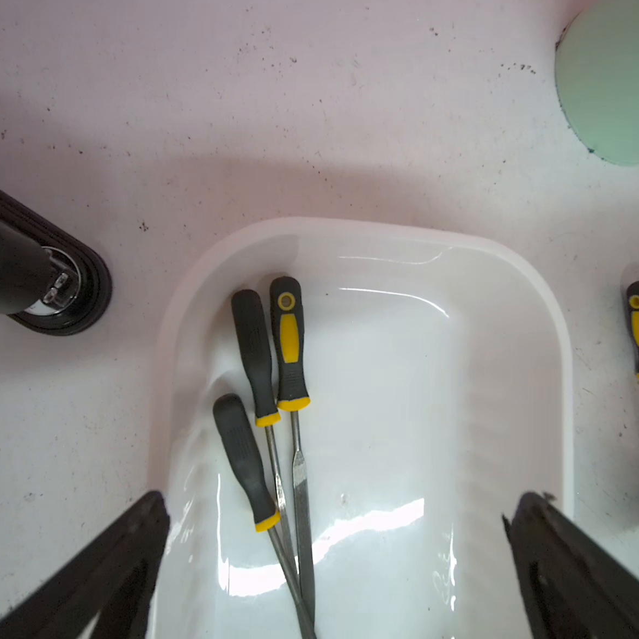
I'm trying to aim at the black-and-yellow handle @ (x=287, y=306) — tell me the sideways and up/down shift.
Options: right by 25 mm / up by 8 mm | left by 25 mm / up by 8 mm
left by 25 mm / up by 8 mm

how far is the black-and-yellow handle @ (x=287, y=306) in front of gripper along the direction its pointing
Options: 202 mm | 420 mm | 47 mm | 97 mm
97 mm

